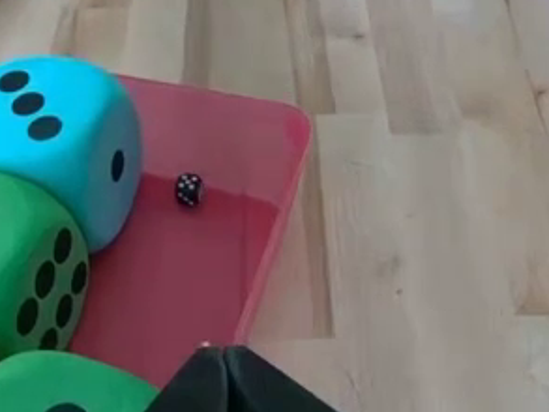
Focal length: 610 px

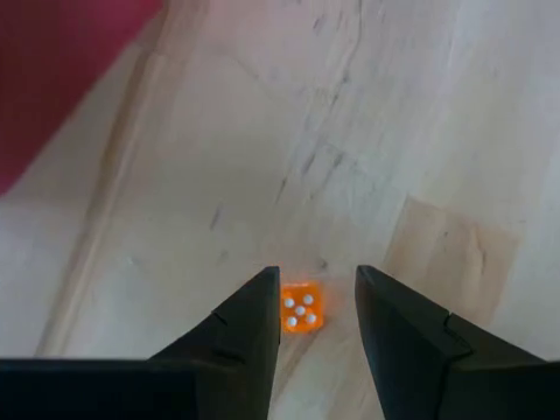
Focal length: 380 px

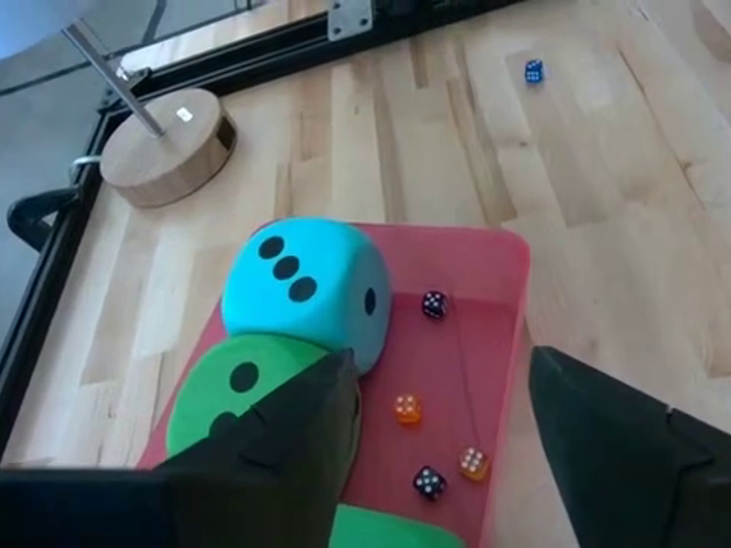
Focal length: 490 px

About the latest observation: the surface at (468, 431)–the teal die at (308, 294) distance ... 0.123 m
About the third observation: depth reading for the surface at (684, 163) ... 0.336 m
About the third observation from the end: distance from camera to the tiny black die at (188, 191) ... 0.345 m
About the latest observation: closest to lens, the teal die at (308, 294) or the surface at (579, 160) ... the teal die at (308, 294)
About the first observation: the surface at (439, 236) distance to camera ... 0.344 m
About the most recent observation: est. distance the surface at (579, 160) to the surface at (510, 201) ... 0.063 m
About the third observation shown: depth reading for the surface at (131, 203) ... 0.514 m
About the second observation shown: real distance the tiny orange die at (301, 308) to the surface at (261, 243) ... 0.025 m
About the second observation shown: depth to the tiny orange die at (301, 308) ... 0.122 m
